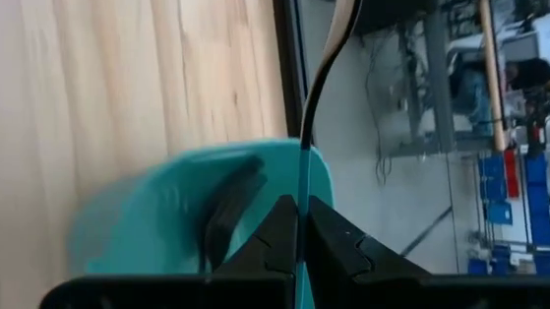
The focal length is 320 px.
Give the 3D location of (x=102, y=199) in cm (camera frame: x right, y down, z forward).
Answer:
(-9.3, 2.4, 17.2)

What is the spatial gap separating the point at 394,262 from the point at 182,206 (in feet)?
0.53

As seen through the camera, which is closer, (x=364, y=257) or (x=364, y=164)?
(x=364, y=257)

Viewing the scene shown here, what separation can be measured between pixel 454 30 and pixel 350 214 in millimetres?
1455

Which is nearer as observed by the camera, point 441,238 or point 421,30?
point 421,30

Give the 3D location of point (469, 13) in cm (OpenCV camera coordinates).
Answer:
(130.3, -94.4, 210.9)

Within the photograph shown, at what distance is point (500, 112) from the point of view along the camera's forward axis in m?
1.93

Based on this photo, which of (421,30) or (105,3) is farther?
(421,30)

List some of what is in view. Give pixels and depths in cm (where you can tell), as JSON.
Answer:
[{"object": "slim blue-handled fork", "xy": [307, 141]}, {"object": "teal tray", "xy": [188, 220], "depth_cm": 20.6}]

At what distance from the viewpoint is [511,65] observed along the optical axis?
7.843ft

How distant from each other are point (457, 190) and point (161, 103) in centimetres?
434.6

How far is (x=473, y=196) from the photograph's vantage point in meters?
4.23

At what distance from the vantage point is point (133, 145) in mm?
190

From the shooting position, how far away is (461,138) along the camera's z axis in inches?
85.55

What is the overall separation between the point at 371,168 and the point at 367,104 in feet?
1.53

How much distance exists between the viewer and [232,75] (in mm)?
258

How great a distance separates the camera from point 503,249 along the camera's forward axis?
3.91 meters

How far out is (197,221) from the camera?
0.692 ft
